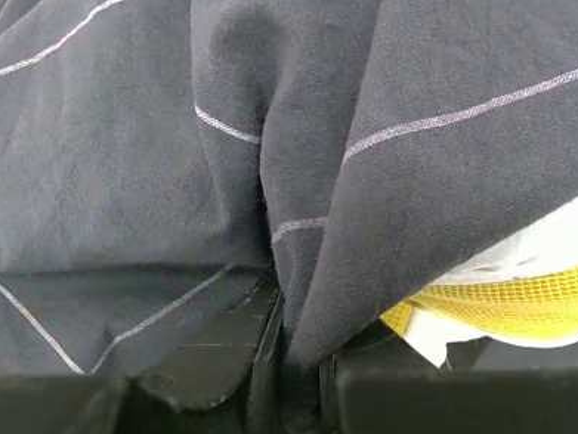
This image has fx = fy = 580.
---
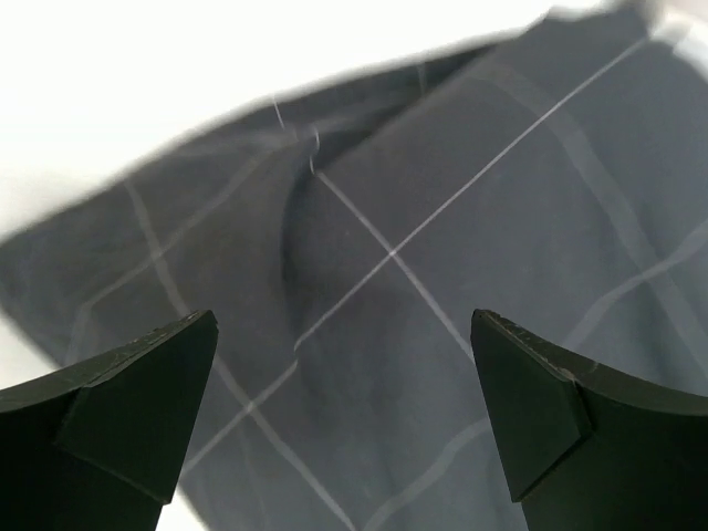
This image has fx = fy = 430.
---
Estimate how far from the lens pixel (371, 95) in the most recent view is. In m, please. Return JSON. {"answer_m": 0.278}
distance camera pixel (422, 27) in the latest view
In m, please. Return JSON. {"answer_m": 0.281}
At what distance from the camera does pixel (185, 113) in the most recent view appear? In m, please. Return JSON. {"answer_m": 0.261}
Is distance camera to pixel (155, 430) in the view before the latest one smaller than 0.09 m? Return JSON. {"answer": true}
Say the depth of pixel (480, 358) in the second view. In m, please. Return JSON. {"answer_m": 0.142}
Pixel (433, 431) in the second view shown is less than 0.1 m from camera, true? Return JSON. {"answer": false}
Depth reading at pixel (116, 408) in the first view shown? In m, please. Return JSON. {"answer_m": 0.036}
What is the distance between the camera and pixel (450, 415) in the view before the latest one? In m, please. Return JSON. {"answer_m": 0.032}
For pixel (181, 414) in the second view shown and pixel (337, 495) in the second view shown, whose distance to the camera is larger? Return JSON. {"answer": "pixel (337, 495) in the second view shown"}
